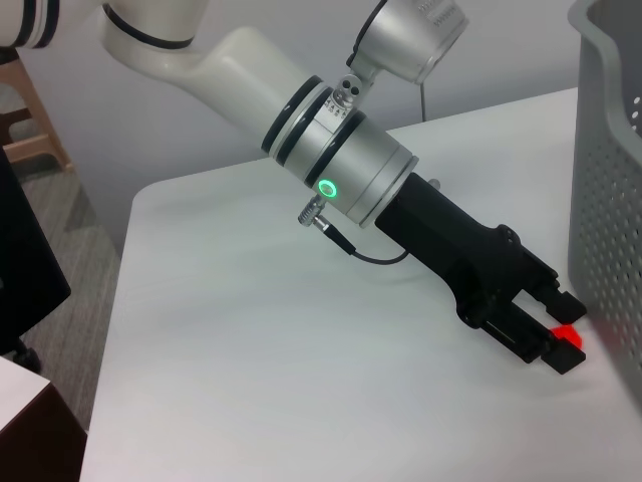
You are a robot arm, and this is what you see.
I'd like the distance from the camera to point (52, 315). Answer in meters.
Point (52, 315) sits about 1.620 meters away.
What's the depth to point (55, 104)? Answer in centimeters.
62.0 centimeters.
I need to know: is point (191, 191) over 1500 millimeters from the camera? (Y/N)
N.
